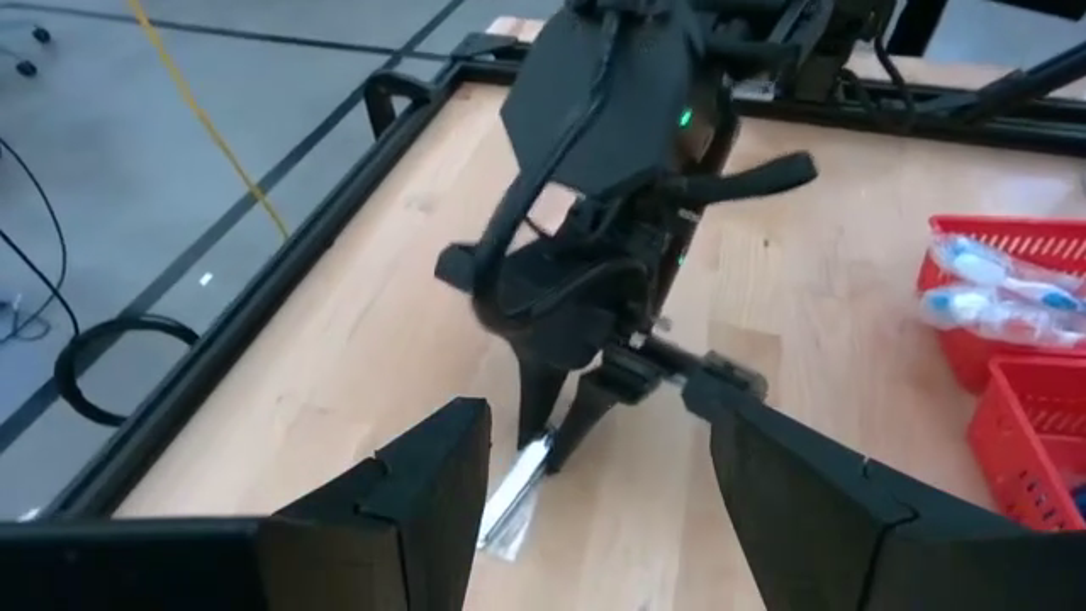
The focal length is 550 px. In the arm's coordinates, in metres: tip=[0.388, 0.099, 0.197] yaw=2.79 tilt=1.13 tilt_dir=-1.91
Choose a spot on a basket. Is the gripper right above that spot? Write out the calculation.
Basket: pixel (1046, 243)
Where the gripper would land: below the image
Error right in the image ≈ 0.313 m
Error up in the image ≈ 0.221 m
Image right, in the arm's axes = (cos(yaw), sin(yaw)) = (cos(2.79), sin(2.79)) = (-0.939, 0.344)
Image up, in the arm's axes = (-sin(yaw), cos(yaw)) = (-0.344, -0.939)
Move = error right * image right + error up * image up = 0.313 * (-0.939, 0.344) + 0.221 * (-0.344, -0.939) = (-0.370, -0.100) m
Goal = tip + move = (0.388, 0.099) + (-0.370, -0.100) = (0.018, -0.001) m
Distance to move = sqrt((-0.370)^2 + (-0.100)^2) = 0.383 m
Lined up (within 0.02 m)? 0.383 >= 0.02, so no
